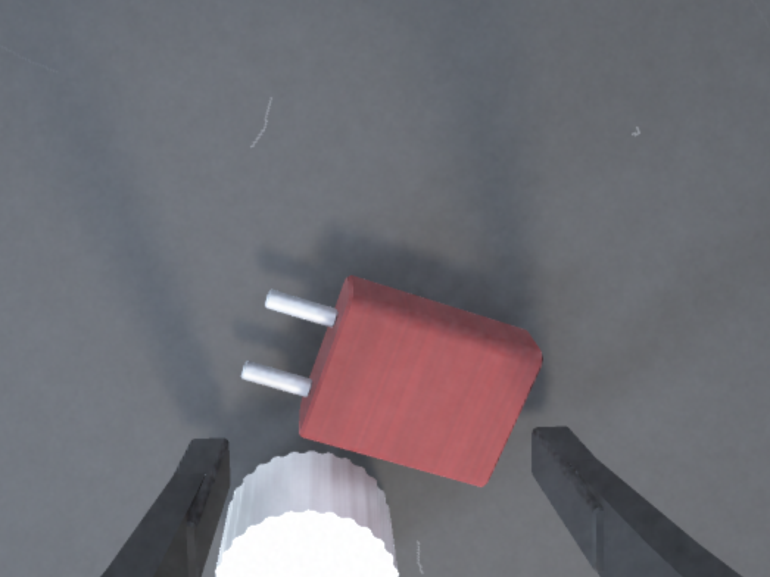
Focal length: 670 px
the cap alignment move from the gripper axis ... 1.7 cm left / 1.1 cm down
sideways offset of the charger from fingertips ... 0.5 cm right
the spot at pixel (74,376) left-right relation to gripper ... left
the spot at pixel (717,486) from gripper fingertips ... 9.5 cm
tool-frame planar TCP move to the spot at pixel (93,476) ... 7.4 cm left / 1.0 cm down
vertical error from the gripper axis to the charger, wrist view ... 2.2 cm up
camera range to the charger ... 15.2 cm
